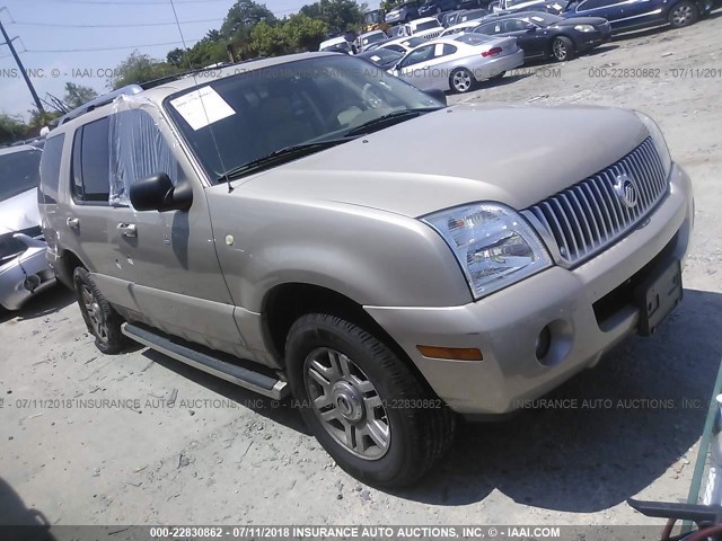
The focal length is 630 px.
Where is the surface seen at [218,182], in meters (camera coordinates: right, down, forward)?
(-0.69, -0.43, 3.02)

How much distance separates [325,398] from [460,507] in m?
0.75

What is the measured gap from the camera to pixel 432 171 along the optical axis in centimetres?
247

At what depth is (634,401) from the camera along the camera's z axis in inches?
118

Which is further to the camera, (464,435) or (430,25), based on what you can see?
(430,25)

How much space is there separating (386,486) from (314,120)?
1.93 metres

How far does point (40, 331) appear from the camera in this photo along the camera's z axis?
645 cm

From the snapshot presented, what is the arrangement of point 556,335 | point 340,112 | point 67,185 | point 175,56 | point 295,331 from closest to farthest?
1. point 556,335
2. point 295,331
3. point 340,112
4. point 67,185
5. point 175,56

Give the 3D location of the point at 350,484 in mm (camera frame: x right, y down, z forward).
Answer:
(-51, 1009, 2963)

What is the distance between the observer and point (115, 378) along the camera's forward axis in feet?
15.7

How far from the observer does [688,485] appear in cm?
246

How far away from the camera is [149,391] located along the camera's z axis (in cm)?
442

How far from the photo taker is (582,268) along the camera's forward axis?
2.33 m

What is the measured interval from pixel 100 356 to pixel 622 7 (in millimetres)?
16534

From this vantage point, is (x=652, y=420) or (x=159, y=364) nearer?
(x=652, y=420)

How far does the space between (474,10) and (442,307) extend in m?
30.8

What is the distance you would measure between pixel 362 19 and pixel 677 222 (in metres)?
59.9

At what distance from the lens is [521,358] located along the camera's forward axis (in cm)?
218

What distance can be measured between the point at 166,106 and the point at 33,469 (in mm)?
2360

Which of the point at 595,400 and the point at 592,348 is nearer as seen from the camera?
the point at 592,348

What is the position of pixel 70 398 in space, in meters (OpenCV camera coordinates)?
(-2.16, 0.95, 4.67)

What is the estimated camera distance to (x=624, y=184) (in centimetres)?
261

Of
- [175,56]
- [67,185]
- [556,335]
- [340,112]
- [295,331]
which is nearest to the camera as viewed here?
[556,335]
